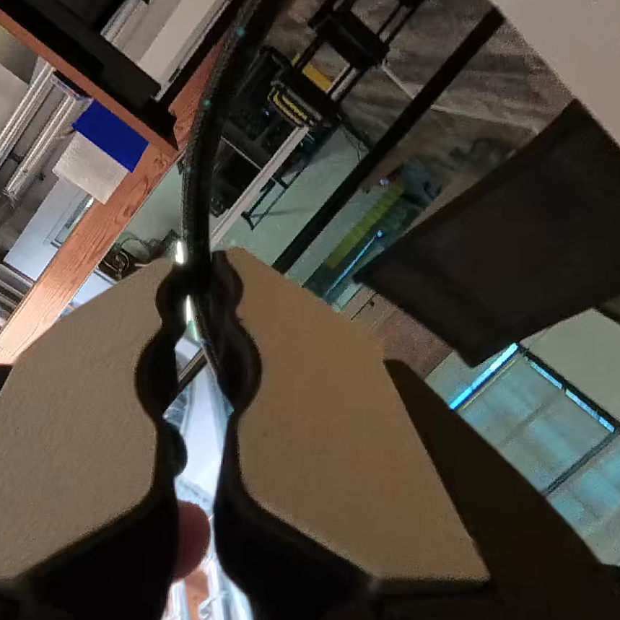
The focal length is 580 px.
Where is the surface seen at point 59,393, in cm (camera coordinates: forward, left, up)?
(8.2, 3.8, -1.3)

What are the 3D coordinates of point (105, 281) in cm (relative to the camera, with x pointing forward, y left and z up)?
(406.6, 154.5, 20.7)

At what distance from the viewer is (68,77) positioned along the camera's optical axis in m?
1.423

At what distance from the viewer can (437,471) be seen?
0.080 metres

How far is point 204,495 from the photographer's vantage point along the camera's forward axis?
3.331 m

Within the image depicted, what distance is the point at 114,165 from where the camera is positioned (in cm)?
159.5

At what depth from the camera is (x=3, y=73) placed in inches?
153.19

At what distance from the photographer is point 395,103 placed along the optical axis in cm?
479.0

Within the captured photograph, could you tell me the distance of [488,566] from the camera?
0.227 feet

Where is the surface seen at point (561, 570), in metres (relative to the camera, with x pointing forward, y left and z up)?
(0.071, -0.026, -0.029)

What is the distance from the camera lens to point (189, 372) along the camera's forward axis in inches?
143.81

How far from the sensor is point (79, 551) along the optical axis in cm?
6.2
